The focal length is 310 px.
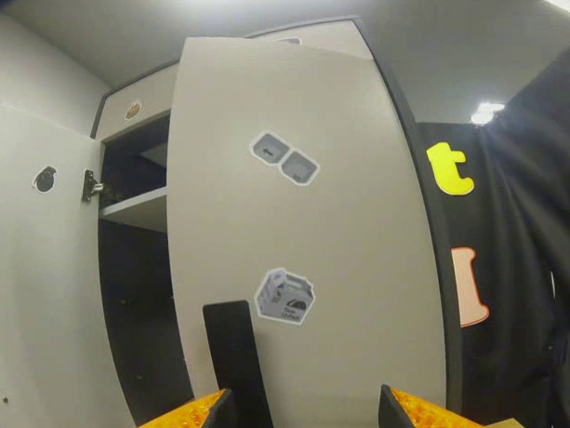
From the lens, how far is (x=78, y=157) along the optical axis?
0.424m

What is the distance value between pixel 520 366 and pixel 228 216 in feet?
3.606

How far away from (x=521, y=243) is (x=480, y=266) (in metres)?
0.203

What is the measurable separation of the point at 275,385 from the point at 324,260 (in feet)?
0.510

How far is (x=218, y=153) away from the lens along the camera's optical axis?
1.062 ft

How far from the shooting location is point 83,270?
1.279ft

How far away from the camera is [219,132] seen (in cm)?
33.2

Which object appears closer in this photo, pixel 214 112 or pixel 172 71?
pixel 214 112

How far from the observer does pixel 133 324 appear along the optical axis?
0.465 meters

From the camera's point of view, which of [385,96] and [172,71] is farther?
[172,71]

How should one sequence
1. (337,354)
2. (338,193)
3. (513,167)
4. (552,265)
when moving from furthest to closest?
(513,167) → (552,265) → (338,193) → (337,354)

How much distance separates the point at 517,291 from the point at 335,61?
3.347ft

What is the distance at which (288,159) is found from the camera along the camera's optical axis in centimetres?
32.1

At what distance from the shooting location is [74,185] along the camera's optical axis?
1.345 feet

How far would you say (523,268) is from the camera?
802 mm

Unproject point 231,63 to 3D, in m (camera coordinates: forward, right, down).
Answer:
(0.372, -0.078, -0.248)

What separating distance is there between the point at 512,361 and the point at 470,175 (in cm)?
85.7

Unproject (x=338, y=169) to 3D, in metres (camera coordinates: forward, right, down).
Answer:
(0.315, 0.057, -0.055)

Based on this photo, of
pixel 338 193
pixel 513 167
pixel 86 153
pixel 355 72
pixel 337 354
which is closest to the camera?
pixel 337 354

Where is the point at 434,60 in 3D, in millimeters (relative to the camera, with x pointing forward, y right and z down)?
(1294, 779, -1013)

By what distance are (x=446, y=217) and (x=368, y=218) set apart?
0.854m

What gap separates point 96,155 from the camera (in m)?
0.471

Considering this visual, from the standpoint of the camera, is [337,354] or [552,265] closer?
[337,354]
